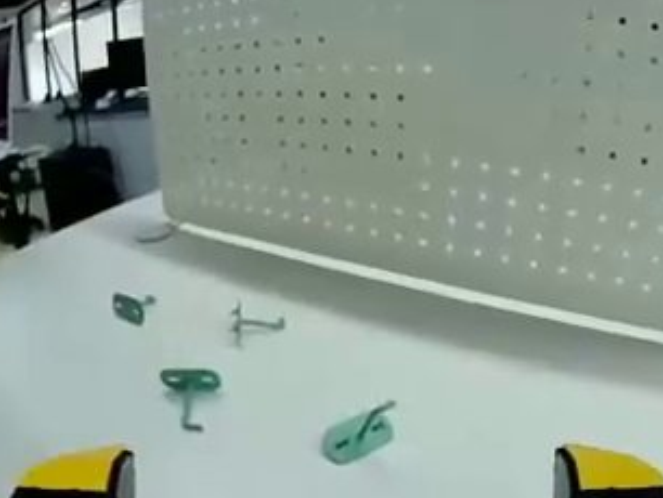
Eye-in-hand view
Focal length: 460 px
Q1. delta depth the surface at (63, 221) vs the surface at (245, 429), in centimeters? Tell me briefly.
A1. Something like 221.8 cm.

Q2. Which is nearer to us in this shot, the surface at (16, 295) or the surface at (87, 211)? Tell me briefly.
A2. The nearer one is the surface at (16, 295).

Q3. Guess how far the surface at (430, 118) is from the lens. (in centimeters) Tell me briefly.
A3. 36.4 cm, roughly.

